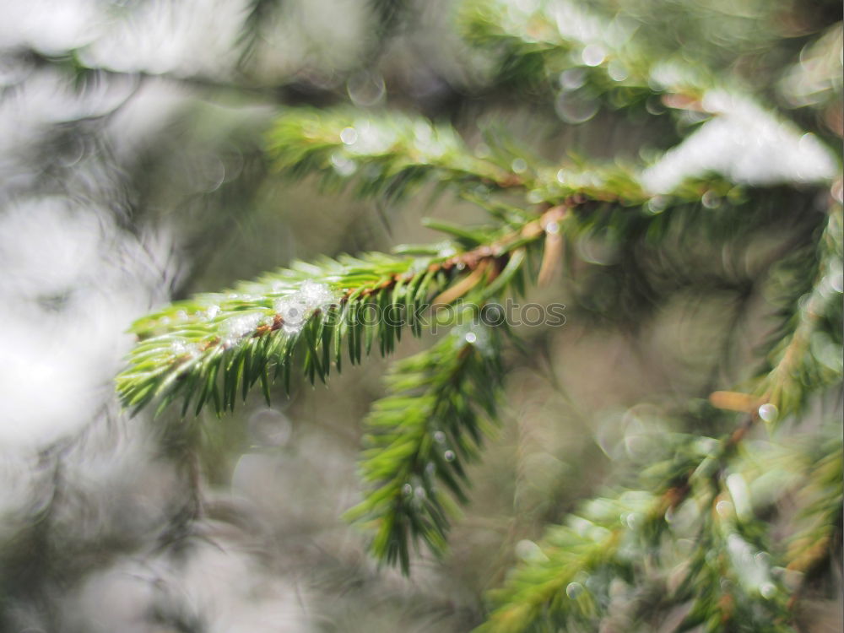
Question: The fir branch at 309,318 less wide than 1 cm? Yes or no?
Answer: No

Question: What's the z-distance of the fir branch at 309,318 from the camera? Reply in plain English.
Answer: I'd estimate 17.0 cm.

